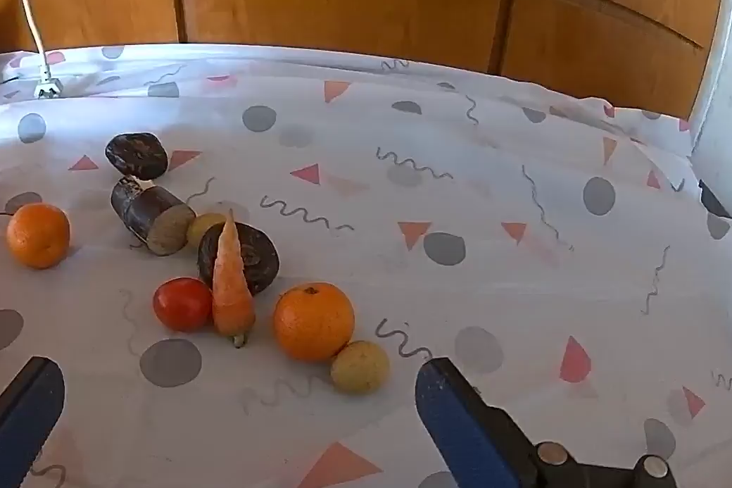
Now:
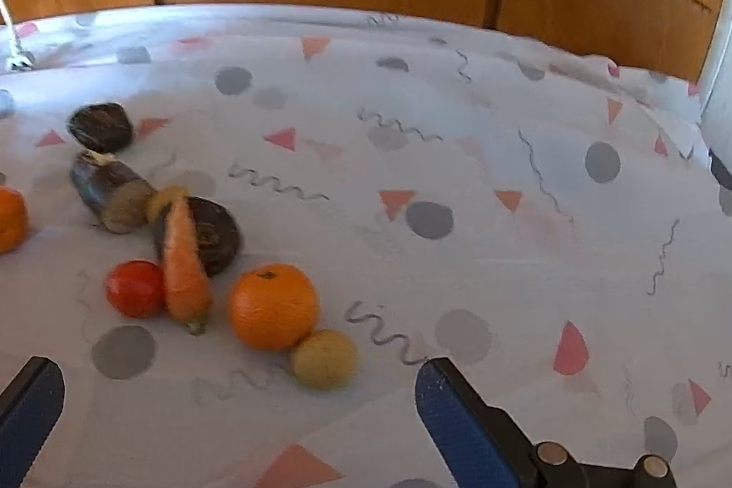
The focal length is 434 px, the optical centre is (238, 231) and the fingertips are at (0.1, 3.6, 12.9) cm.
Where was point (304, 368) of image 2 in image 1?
[343, 375]
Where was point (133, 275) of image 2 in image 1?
[181, 291]
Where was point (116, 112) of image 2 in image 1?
[151, 141]
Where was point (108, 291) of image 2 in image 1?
[157, 306]
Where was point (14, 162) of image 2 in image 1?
[47, 184]
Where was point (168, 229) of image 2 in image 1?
[218, 249]
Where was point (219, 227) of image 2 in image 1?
[260, 250]
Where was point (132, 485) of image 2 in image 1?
[184, 485]
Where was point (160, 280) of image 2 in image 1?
[208, 296]
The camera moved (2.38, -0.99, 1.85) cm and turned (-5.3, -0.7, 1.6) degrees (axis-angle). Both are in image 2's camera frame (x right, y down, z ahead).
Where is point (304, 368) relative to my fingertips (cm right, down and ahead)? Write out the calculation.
Match in image 1: (343, 375)
Lens distortion: too large to triangulate
Depth by eye ≈ 16.6 cm
Right of the camera ≈ 2.6 cm
Down from the camera ≈ 5.5 cm
Offset = (right, down, depth) - fingertips = (2.6, 5.5, 16.6) - (0.1, 3.6, 12.9) = (2.5, 1.9, 3.7) cm
Between the fingers? no
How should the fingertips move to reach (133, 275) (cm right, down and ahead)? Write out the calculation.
Match in image 1: (181, 291)
Lens distortion: small
Corrected for the turn = (181, 291) rotated by (5.3, 0.7, -1.6) degrees = (188, 252)
Parallax in x = 188 - 133 = 55 px
Pixels from centre = 188 - 238 = -50 px
Depth = (focal length × move right - pixels from centre × move ahead) / parallax = (434 × 2.38 - (-50) × 1.85) / 55 = (1032.92 - (-92.5)) / 55 = 1125.42 / 55 = 20.5 cm
Right of the camera ≈ -5.1 cm
Down from the camera ≈ 2.1 cm
Offset = (right, down, depth) - fingertips = (-5.1, 2.1, 20.5) - (0.1, 3.6, 12.9) = (-5.2, -1.5, 7.6) cm
Between the fingers? no
